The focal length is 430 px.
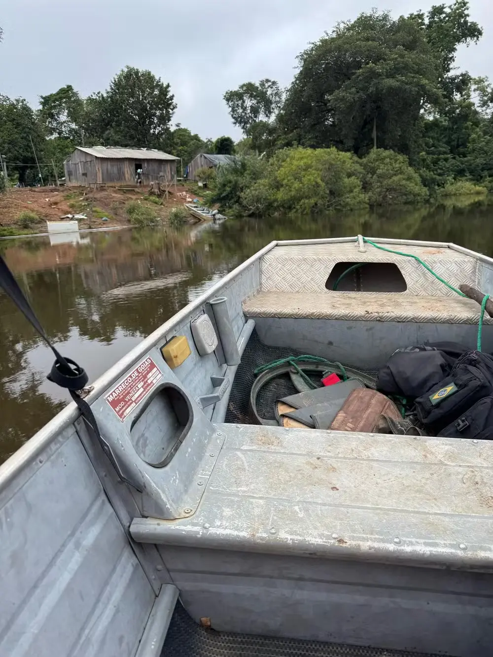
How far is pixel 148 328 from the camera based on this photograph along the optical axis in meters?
9.16

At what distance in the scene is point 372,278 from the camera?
596 centimetres

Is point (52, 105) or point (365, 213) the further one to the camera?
point (52, 105)

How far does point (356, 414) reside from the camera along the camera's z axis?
8.84 feet

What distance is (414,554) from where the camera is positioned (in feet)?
4.45

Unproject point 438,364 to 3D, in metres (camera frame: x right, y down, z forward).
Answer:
(1.32, 0.25, 2.95)

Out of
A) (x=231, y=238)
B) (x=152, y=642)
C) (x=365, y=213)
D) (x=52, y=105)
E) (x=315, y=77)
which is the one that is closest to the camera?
(x=152, y=642)

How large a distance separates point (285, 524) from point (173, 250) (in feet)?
62.6

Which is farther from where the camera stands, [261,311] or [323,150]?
[323,150]

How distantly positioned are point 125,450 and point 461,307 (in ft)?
11.0

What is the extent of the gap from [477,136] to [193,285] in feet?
155

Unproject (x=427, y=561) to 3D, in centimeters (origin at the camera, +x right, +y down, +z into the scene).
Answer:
(58, 74, 136)

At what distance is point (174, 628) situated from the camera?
1.62 m

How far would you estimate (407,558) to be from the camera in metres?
1.36

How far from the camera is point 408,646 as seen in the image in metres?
1.62

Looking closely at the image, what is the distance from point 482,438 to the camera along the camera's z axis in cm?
227

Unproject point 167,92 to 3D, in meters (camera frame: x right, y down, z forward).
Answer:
(-8.97, -26.93, 48.72)

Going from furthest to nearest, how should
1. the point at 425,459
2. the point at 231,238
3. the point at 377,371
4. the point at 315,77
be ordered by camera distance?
the point at 315,77 > the point at 231,238 > the point at 377,371 > the point at 425,459

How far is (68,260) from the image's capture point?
58.8 feet

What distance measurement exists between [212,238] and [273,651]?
72.6ft

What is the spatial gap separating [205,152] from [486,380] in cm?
6263

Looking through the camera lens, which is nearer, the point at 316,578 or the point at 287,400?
the point at 316,578

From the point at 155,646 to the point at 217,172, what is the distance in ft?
124
